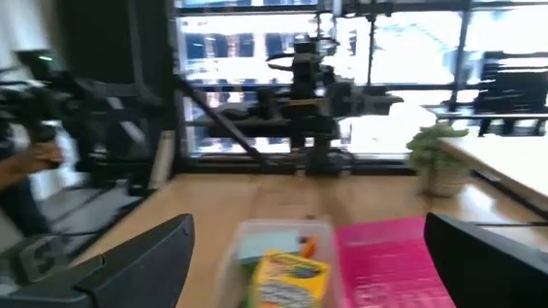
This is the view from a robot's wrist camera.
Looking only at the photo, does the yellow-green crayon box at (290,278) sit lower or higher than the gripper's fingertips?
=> Lower
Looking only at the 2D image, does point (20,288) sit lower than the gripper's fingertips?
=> Yes
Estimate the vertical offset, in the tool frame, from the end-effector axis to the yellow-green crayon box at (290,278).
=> Down: 0.159 meters
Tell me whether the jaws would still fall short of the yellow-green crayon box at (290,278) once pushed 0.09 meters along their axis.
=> Yes
